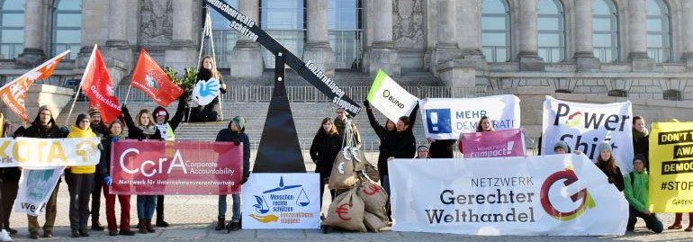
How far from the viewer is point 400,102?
468 inches

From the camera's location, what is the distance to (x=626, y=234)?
9763 mm

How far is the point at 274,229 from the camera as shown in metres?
10.2

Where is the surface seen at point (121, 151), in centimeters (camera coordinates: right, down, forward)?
(-351, 48, 992)

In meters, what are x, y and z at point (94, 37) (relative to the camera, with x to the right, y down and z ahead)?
(-13.96, -4.63, 35.12)

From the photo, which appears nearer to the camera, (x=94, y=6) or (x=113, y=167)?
(x=113, y=167)

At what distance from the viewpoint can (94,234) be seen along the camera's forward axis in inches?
381

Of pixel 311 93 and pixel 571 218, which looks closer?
pixel 571 218

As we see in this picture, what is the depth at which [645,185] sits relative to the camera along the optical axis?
9912 millimetres

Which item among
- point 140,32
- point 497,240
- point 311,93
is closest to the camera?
point 497,240

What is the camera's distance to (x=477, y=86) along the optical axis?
31.4 meters

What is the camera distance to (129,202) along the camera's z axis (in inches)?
380

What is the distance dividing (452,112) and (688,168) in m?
4.13

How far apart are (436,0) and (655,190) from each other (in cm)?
2611

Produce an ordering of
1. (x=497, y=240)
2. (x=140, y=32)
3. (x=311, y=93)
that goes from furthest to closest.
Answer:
(x=140, y=32)
(x=311, y=93)
(x=497, y=240)

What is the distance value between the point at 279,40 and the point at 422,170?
27.3m

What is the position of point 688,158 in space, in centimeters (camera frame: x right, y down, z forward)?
(527, 58, 982)

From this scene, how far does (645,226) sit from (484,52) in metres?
28.6

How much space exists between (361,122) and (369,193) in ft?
55.0

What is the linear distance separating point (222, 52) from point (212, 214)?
25.5 meters

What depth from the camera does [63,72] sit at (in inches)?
1343

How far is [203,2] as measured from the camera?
119 feet

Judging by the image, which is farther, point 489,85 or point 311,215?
point 489,85
